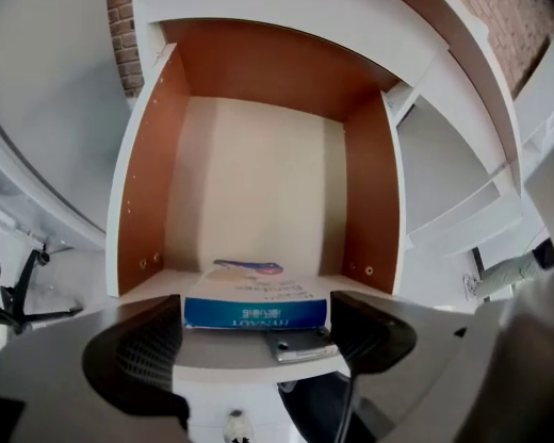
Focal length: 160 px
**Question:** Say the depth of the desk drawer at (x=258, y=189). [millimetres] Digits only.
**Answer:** 225

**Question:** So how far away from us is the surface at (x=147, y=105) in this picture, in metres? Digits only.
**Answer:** 0.105

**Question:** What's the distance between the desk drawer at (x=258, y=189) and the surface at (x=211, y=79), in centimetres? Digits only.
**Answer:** 18.8

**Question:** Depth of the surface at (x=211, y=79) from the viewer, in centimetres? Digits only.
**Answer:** 18.1

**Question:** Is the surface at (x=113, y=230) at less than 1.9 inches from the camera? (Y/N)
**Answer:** N

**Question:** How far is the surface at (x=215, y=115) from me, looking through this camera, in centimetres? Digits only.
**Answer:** 21.5

